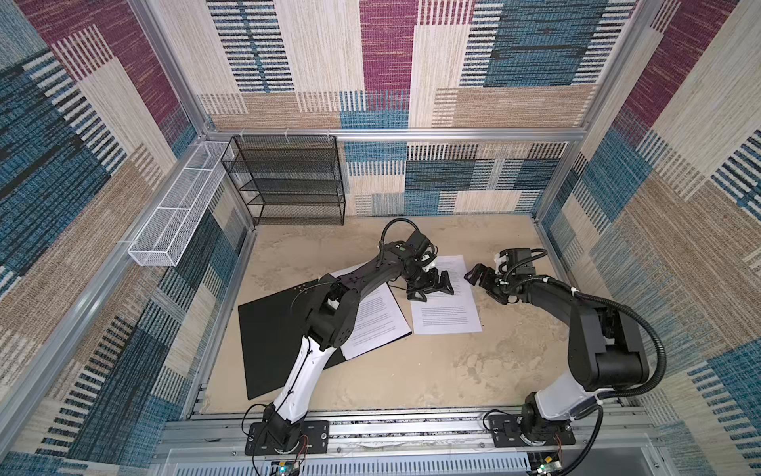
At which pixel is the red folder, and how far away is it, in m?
(269, 321), 0.731 m
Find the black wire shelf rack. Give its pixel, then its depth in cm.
(282, 180), 112.3 cm
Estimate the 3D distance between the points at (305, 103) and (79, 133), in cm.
52.2
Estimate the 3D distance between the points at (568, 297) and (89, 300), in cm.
88.9
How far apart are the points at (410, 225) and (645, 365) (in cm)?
63.0
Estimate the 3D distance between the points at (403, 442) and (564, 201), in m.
0.96
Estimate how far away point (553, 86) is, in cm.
87.4
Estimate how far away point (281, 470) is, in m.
0.72
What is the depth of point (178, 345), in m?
0.85
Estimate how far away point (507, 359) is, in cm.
87.3
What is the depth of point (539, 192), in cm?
119.0
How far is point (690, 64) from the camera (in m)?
0.64
